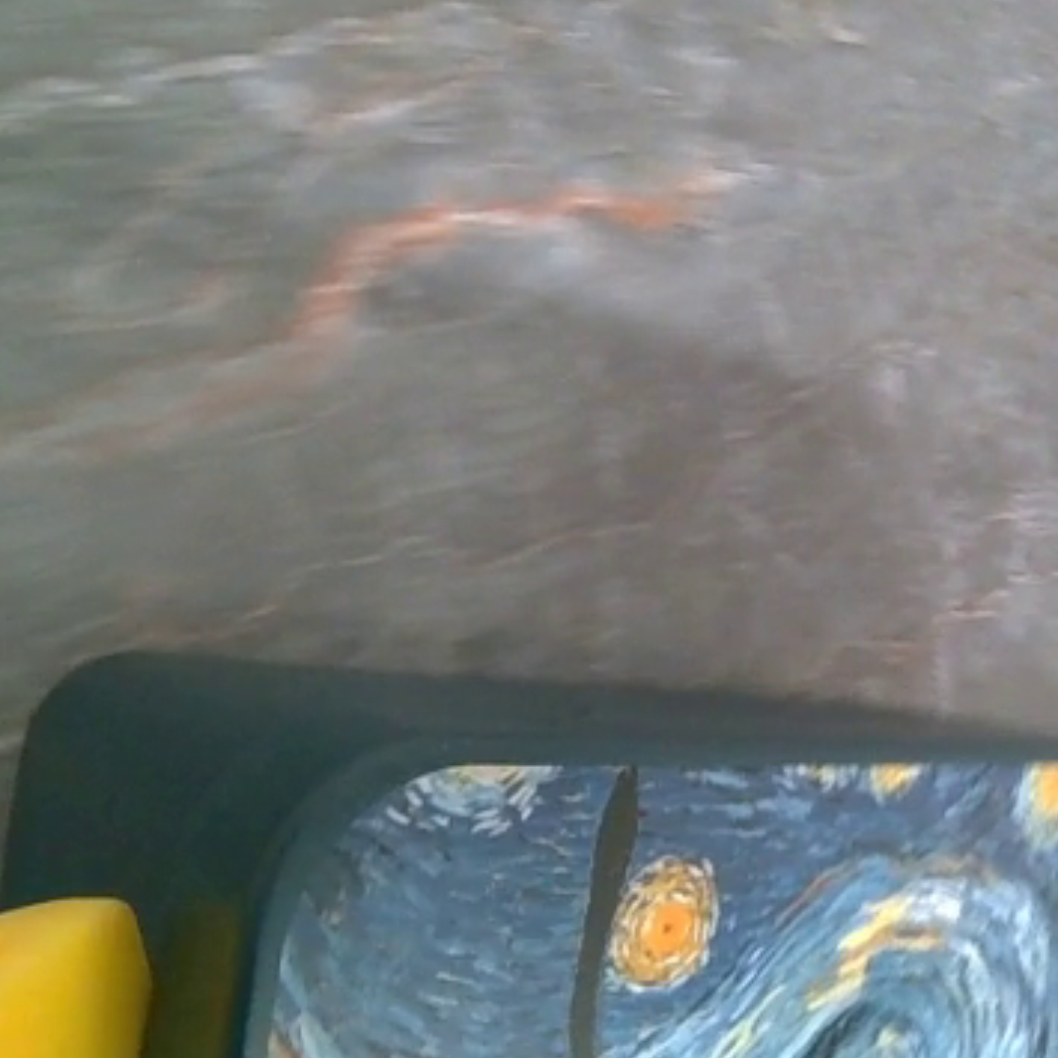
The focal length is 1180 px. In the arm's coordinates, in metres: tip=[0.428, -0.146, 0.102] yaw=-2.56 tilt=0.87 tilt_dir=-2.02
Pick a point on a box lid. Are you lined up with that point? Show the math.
Box lid: at (743, 999)
Where the gripper would land if lowered straight down: (600, 914)
Gap right in the image ≈ 0.018 m
Gap up in the image ≈ -0.013 m
Image right, in the arm's axes = (cos(yaw), sin(yaw)) = (cos(-2.56), sin(-2.56)) = (-0.836, -0.549)
Image up, in the arm's axes = (-sin(yaw), cos(yaw)) = (0.549, -0.836)
Move = gap right × image right + gap up × image up = 0.018 × (-0.836, -0.549) + (-0.013) × (0.549, -0.836) = (-0.022, 0.001) m
Goal = tip + move = (0.428, -0.146) + (-0.022, 0.001) = (0.406, -0.145) m
Length of the move = √((-0.022)² + 0.001²) = 0.022 m
Lined up (within 0.02 m)? 0.022 ≥ 0.02, so no
